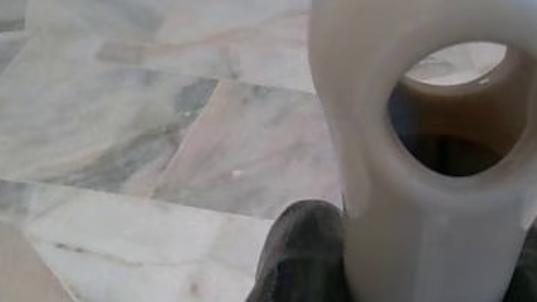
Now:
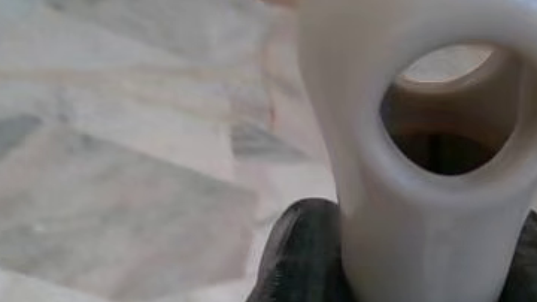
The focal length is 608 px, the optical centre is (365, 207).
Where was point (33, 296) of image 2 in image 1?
[245, 230]
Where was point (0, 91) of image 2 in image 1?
[179, 61]
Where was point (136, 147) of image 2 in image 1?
[300, 87]
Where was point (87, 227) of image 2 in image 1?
[275, 166]
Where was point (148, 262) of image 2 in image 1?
[332, 188]
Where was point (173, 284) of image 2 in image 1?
hidden
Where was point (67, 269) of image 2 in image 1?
[267, 204]
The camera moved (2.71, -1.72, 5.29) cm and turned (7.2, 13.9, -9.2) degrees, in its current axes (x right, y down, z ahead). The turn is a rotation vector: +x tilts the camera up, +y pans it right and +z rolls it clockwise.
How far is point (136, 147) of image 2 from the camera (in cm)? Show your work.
Match in image 1: (300, 87)
Lens distortion: small
Without the rotation = (300, 87) rotated by (-7.2, -13.9, 9.2) degrees = (162, 139)
Shift in x = 162 - 136 = 26 px
Pixels from centre = 162 - 365 = -203 px
Depth = (focal length * move right - pixels from centre * move ahead) / shift = (608 * 2.71 - (-203) * 5.29) / 26 = (1647.68 - (-1073.87)) / 26 = 2721.55 / 26 = 104.7 cm
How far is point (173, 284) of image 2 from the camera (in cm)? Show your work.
Match in image 1: hidden, so can't triangulate
Estimated depth ~ 90.1 cm
